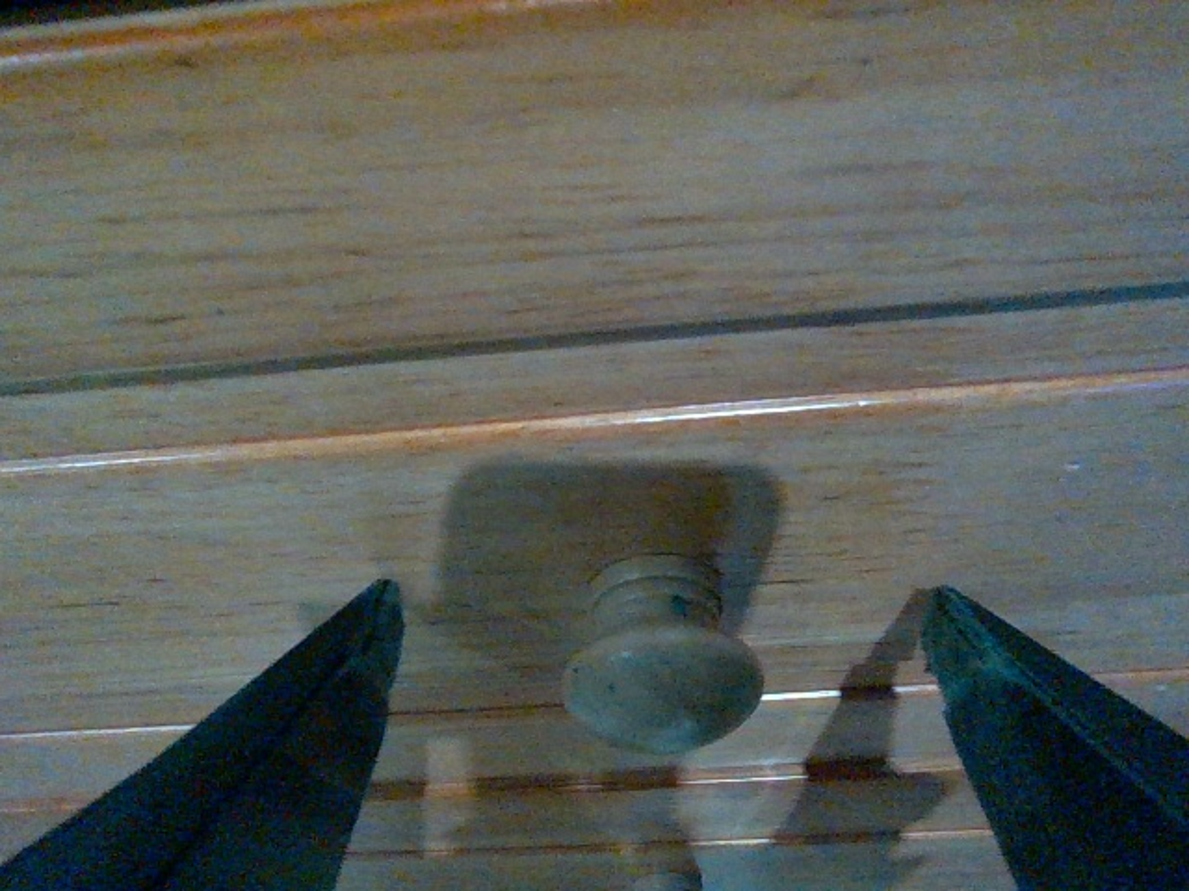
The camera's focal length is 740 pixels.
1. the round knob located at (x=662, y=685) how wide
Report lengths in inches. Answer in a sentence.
A gripper closing on the round knob located at (x=662, y=685) needs an opening of about 0.8 in.
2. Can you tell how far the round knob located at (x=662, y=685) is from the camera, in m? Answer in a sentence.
The z-distance from the camera to the round knob located at (x=662, y=685) is 0.088 m.
